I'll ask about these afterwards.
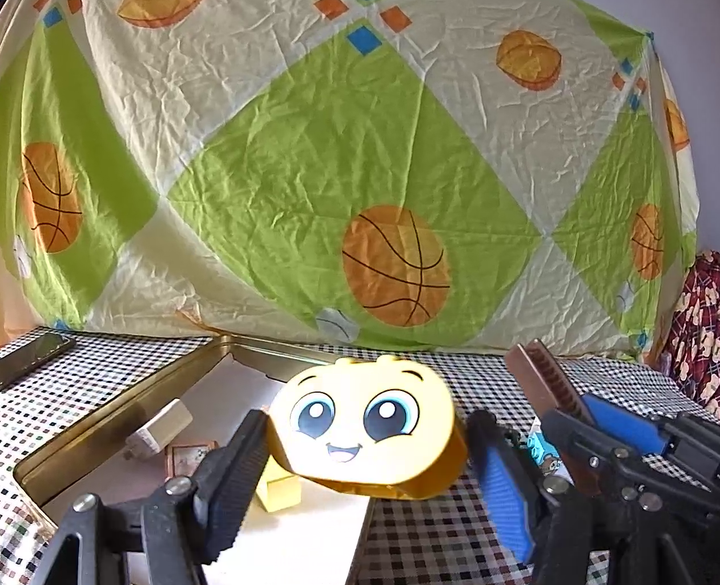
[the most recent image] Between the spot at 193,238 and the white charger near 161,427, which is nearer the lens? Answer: the white charger near 161,427
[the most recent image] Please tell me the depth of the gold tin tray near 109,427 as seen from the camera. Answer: 19.5 centimeters
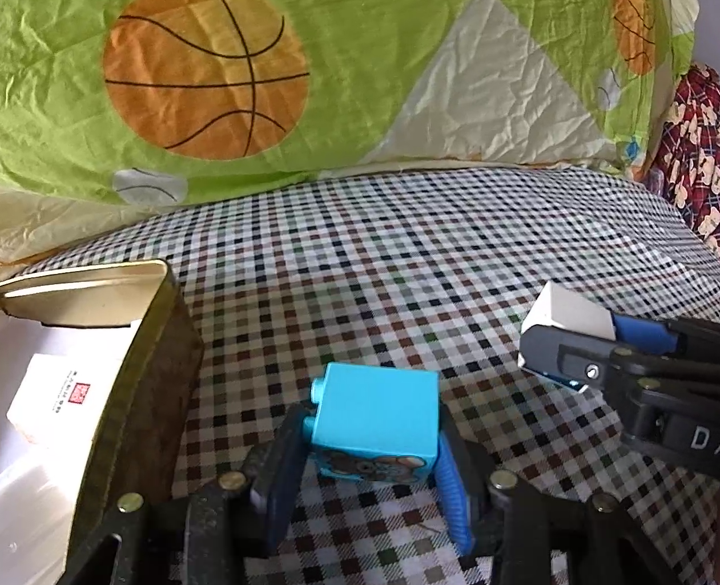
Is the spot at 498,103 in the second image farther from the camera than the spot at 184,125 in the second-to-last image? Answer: no
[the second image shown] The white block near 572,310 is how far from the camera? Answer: 13.4 centimeters
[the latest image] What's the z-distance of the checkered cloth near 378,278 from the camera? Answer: 21.6 centimeters
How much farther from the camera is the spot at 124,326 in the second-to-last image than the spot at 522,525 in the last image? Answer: 35.1 centimeters
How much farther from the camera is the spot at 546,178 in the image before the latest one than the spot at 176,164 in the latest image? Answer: 22.9 centimeters
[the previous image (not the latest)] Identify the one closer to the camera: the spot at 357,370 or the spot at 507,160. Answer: the spot at 357,370
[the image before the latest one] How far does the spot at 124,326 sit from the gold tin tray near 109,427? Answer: 26.1 centimeters
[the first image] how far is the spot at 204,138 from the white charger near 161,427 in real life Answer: 33.1 centimeters
